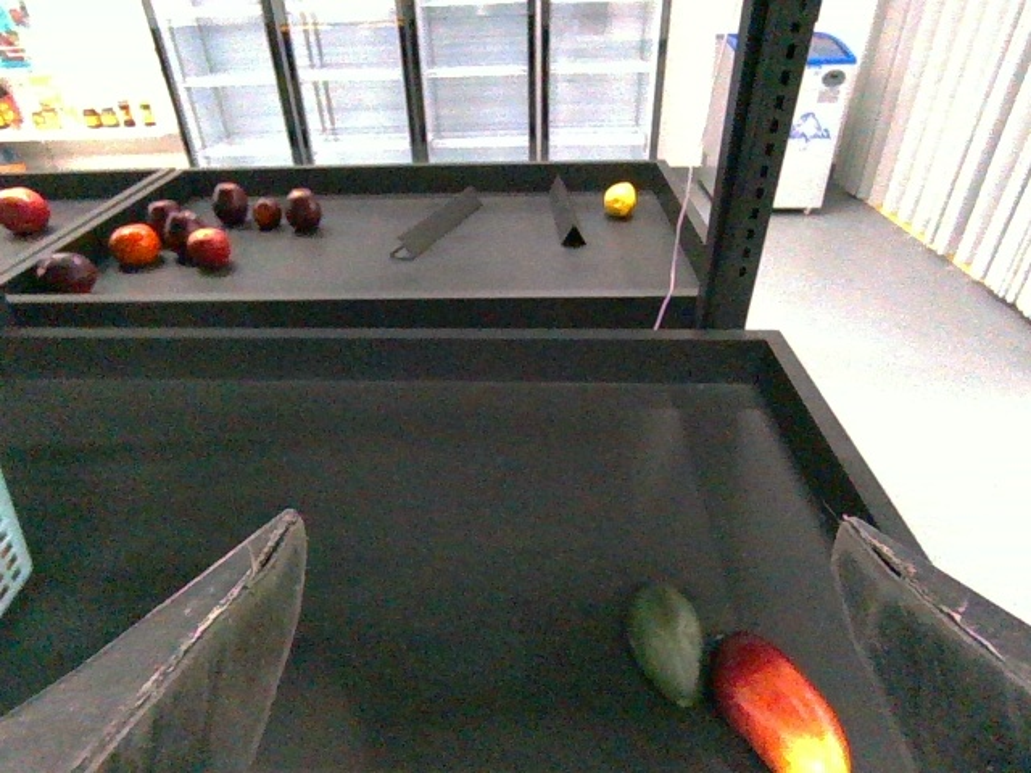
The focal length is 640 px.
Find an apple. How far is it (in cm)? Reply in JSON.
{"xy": [777, 706], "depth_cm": 42.9}
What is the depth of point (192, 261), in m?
1.211
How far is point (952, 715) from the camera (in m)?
0.076
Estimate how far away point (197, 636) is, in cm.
7.1
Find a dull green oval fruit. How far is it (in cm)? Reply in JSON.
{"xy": [669, 640], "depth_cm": 48.1}
